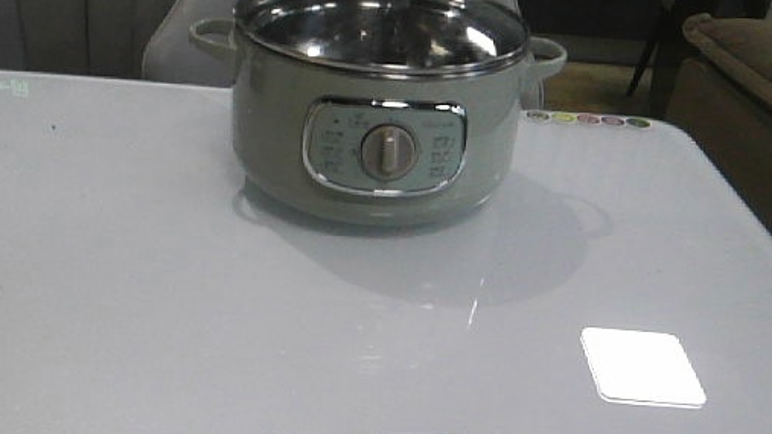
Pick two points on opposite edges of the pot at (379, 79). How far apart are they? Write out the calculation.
Physical span ≈ 25.3 cm
Edges: (235, 152), (528, 30)
Span in the image = √((528 − 235)² + (152 − 30)²) = 317 px
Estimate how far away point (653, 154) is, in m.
0.777
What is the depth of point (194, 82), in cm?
90.3
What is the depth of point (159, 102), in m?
0.792
